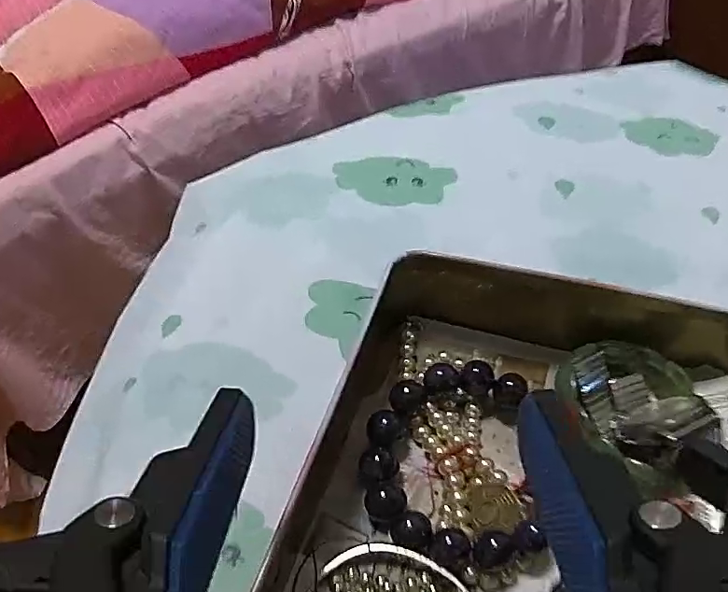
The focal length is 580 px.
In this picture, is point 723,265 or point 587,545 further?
point 723,265

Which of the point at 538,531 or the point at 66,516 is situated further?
the point at 66,516

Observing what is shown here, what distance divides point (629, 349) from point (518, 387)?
4.9 cm

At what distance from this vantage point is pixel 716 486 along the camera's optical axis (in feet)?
0.383

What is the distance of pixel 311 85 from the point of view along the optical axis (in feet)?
2.612

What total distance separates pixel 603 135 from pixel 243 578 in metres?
0.320

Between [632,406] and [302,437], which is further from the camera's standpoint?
[302,437]

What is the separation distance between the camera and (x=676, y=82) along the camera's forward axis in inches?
14.80

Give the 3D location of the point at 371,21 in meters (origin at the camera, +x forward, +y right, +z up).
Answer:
(0.865, 0.011, 0.448)

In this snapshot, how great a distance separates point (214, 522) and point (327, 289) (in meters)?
0.177

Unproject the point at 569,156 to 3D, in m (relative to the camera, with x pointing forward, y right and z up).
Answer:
(0.324, 0.124, 0.083)

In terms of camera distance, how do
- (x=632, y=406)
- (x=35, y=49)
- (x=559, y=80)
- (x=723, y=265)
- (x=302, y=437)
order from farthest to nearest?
1. (x=35, y=49)
2. (x=559, y=80)
3. (x=723, y=265)
4. (x=302, y=437)
5. (x=632, y=406)

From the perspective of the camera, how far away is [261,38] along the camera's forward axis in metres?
0.780

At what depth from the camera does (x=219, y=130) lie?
73.7 centimetres

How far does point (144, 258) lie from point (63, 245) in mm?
121

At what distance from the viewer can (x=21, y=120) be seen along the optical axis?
2.015ft

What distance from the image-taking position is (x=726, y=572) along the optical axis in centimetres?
6.4

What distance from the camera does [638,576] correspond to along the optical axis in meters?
0.067

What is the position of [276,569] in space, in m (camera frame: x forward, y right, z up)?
(0.149, -0.025, -0.078)

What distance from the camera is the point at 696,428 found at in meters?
0.171

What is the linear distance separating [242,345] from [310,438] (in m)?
0.055

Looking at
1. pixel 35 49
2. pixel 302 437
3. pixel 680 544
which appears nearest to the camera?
pixel 680 544

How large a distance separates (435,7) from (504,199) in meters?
0.764
